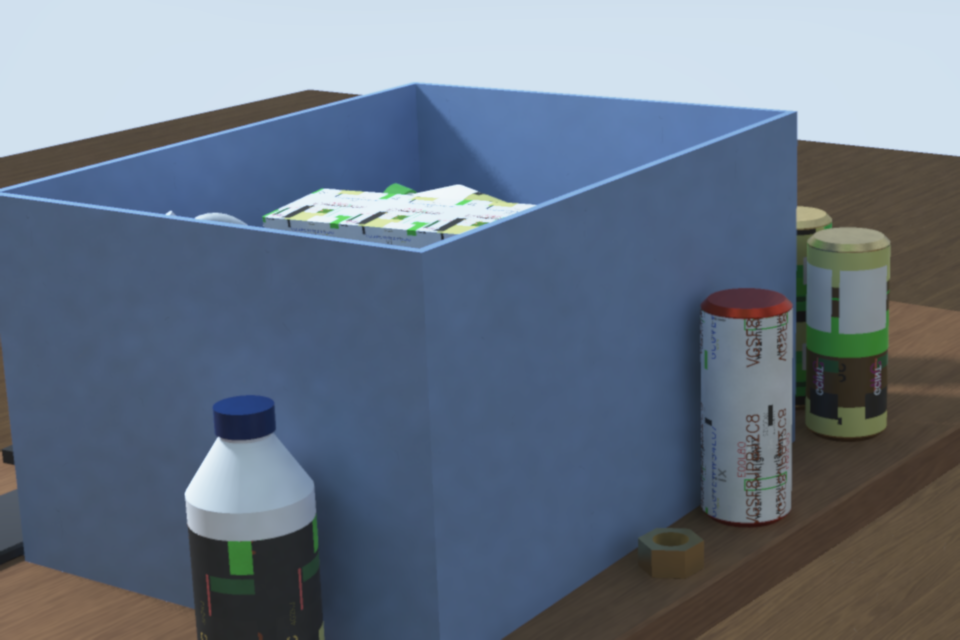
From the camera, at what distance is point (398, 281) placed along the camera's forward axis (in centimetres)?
92.9

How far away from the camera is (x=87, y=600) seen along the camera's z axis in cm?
108.6

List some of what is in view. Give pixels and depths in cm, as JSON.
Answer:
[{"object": "can", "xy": [746, 406], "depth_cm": 112.6}]

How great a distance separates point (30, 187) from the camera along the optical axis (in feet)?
3.618

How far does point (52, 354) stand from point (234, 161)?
8.42 inches

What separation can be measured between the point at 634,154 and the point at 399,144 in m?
0.180

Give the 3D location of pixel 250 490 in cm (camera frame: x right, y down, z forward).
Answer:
(-11.0, 8.2, 93.6)

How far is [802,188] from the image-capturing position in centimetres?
554.2

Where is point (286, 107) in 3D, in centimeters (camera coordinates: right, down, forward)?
(-70.8, -77.7, 715.6)

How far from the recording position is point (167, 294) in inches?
40.17

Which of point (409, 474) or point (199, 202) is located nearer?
point (409, 474)

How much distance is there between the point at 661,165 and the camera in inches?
43.11

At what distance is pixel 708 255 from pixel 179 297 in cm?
32.4

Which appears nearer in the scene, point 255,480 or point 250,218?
point 255,480

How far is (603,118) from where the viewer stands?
1.307 m

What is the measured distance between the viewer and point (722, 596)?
42.99 inches

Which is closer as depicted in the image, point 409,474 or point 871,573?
point 409,474

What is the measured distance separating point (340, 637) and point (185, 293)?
19.5 centimetres
